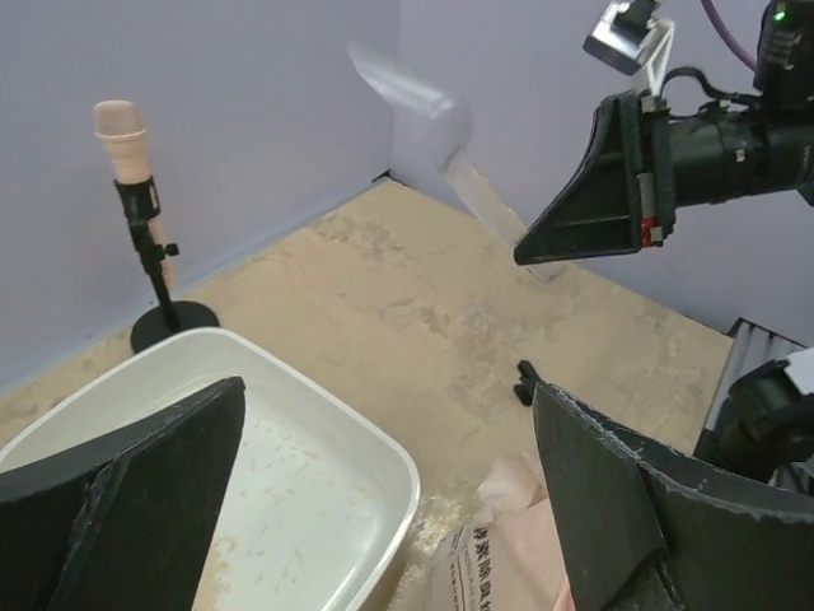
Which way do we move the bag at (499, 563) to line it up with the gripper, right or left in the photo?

left

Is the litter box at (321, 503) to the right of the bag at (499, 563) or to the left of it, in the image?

left

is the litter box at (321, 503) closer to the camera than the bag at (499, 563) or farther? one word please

farther

